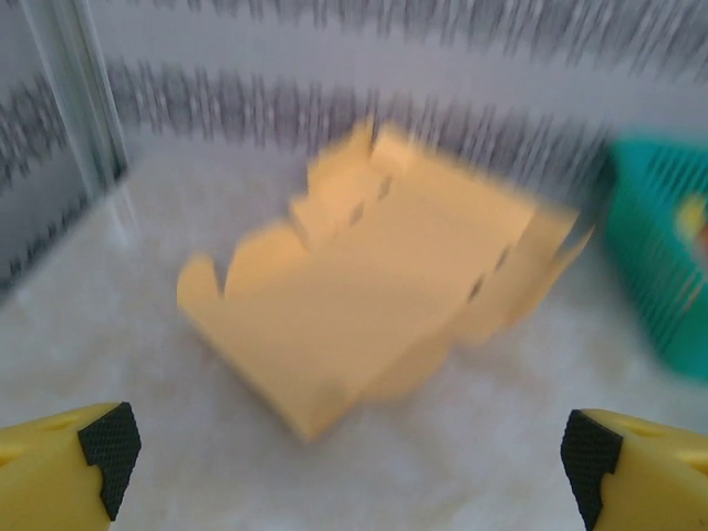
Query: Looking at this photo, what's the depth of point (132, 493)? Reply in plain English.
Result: Along the camera's viewing axis, point (132, 493) is 25 centimeters out.
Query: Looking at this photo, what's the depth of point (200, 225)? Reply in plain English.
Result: Along the camera's viewing axis, point (200, 225) is 43 centimeters out.
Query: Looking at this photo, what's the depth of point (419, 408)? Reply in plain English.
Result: Along the camera's viewing axis, point (419, 408) is 30 centimeters out.
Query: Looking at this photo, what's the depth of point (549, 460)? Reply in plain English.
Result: Along the camera's viewing axis, point (549, 460) is 28 centimeters out.
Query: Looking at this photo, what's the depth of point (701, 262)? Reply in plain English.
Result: Along the camera's viewing axis, point (701, 262) is 30 centimeters out.
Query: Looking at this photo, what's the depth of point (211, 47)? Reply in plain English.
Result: Along the camera's viewing axis, point (211, 47) is 43 centimeters out.
